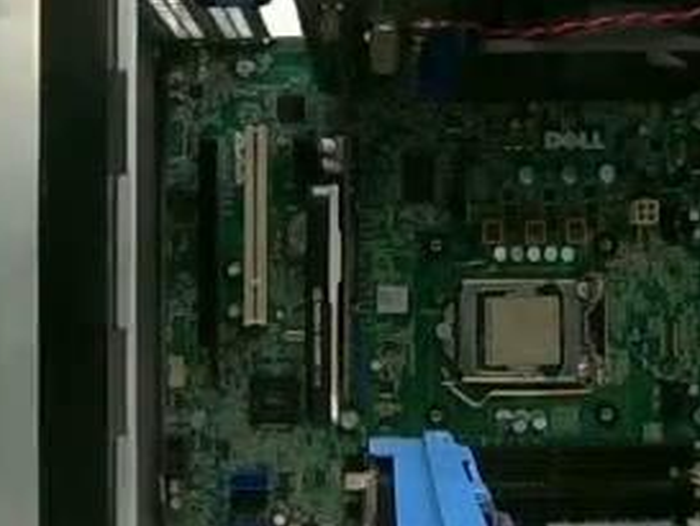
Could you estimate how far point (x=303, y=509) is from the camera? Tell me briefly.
It's about 446 mm away.
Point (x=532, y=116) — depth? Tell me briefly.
It's about 445 mm away.
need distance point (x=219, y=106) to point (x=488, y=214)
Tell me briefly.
roughly 128 mm
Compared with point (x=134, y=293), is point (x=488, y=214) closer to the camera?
No
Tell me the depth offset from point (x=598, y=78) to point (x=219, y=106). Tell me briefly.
85 mm farther.
